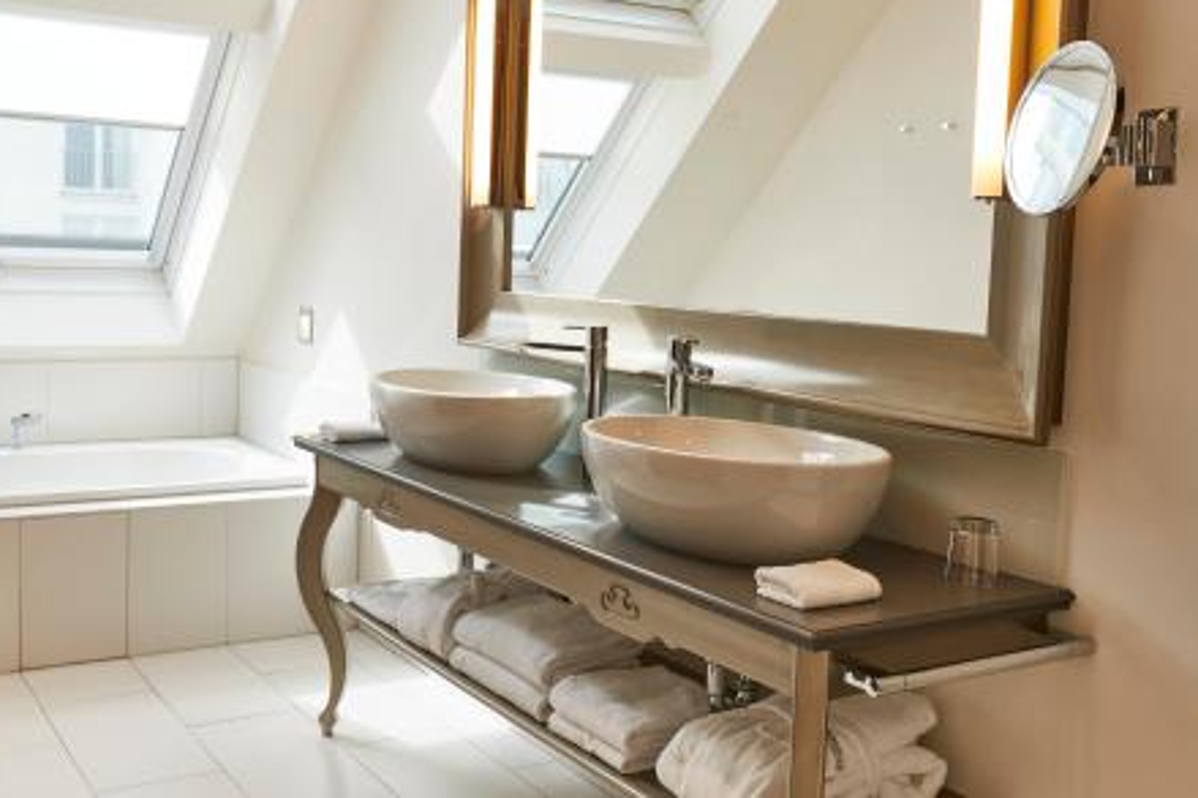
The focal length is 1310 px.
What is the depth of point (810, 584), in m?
1.68
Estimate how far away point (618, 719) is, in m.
2.13
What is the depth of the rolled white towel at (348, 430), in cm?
288.6
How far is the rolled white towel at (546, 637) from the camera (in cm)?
240.6
